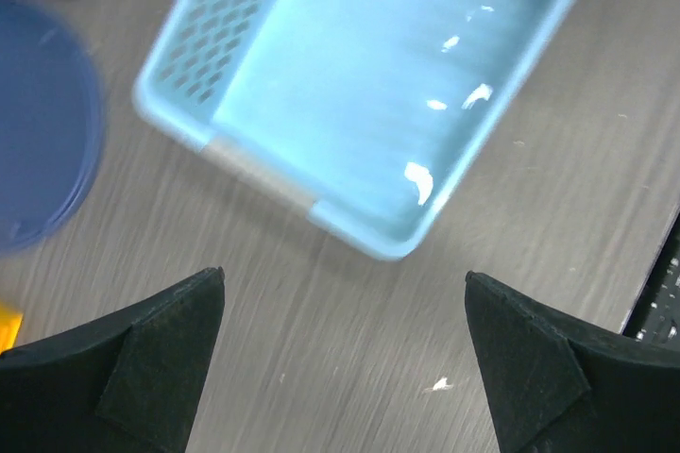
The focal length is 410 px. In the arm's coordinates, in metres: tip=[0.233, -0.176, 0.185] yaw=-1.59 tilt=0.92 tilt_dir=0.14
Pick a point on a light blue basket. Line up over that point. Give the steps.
Light blue basket: pixel (340, 98)
Where the gripper would land: (390, 259)
Offset right in the image ≈ -0.039 m
Offset up in the image ≈ 0.127 m
Image right, in the arm's axes = (cos(yaw), sin(yaw)) = (cos(-1.59), sin(-1.59)) = (-0.019, -1.000)
Image up, in the arm's axes = (-sin(yaw), cos(yaw)) = (1.000, -0.019)
Move = offset right × image right + offset up × image up = -0.039 × (-0.019, -1.000) + 0.127 × (1.000, -0.019) = (0.128, 0.037) m
New position = tip + move = (0.233, -0.176) + (0.128, 0.037) = (0.361, -0.139) m
Distance to move = √(0.128² + 0.037²) = 0.133 m
Lined up before the move (within 0.02 m)? 0.133 ≥ 0.02, so no
